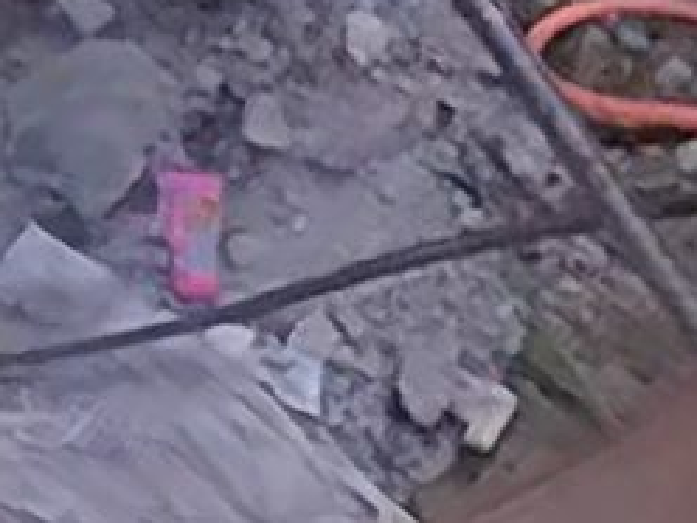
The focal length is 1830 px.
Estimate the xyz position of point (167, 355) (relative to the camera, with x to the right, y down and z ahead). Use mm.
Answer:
(-70, 37, 708)

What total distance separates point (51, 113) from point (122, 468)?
0.486ft

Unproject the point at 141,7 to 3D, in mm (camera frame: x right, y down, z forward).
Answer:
(-86, -106, 757)

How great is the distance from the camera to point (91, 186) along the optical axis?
2.408 feet

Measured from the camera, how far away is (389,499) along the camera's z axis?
27.87 inches

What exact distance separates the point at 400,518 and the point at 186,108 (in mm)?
187

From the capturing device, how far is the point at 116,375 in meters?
0.70

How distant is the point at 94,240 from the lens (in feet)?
2.39

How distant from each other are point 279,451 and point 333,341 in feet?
0.17

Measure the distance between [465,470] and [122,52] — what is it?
8.63 inches

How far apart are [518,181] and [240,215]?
0.11 meters

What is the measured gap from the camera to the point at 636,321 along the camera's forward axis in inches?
28.50

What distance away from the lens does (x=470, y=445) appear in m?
0.71

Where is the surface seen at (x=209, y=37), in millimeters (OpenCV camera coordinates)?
(-58, -93, 757)

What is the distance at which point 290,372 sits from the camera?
72.0 cm

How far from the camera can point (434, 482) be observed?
0.71 meters

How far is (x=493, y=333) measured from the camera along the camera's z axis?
732 mm
